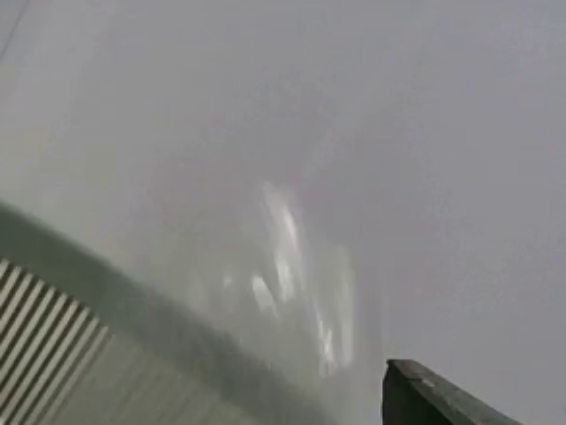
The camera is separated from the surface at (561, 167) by 0.519 meters.
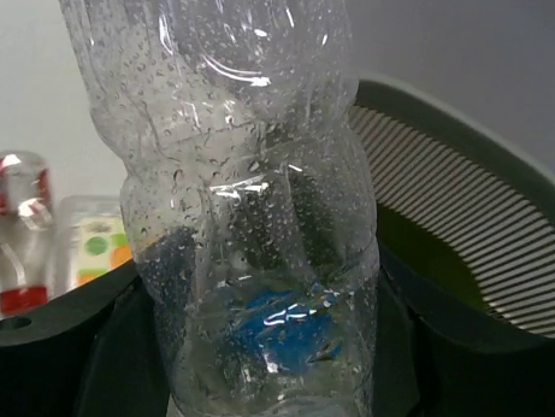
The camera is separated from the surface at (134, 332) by 0.098 meters.
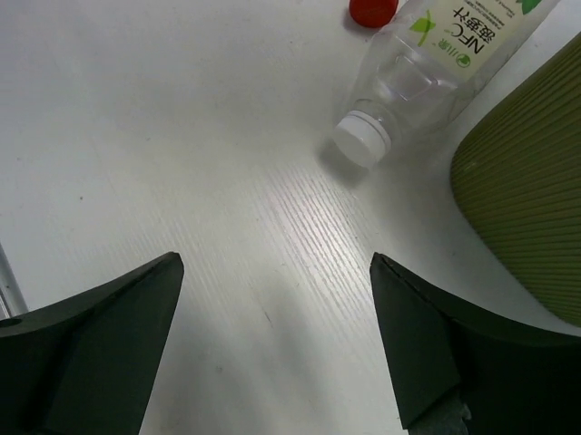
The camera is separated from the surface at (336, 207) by 0.286 meters.
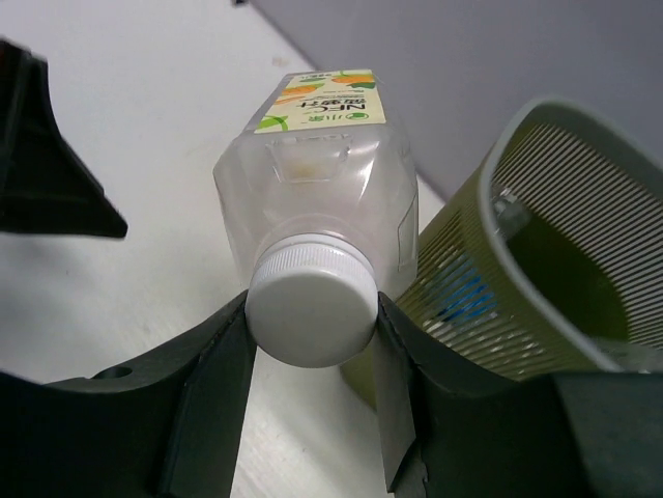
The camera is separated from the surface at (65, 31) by 0.584 meters.
